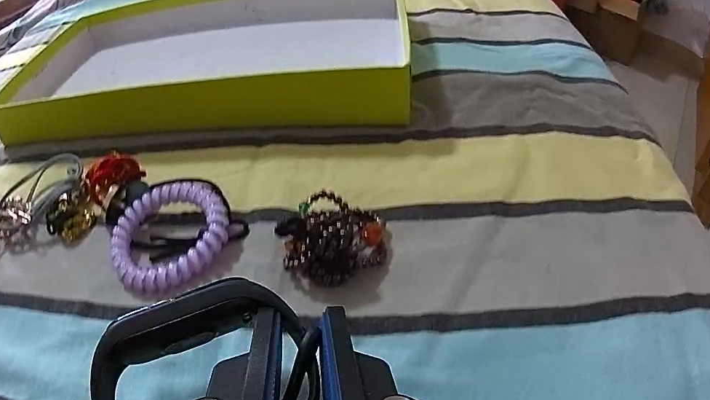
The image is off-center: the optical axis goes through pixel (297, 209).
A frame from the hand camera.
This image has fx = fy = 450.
Camera-frame coordinates of the purple coil (x right, y down, z forward), in cm?
(-5.2, 2.7, 16.9)
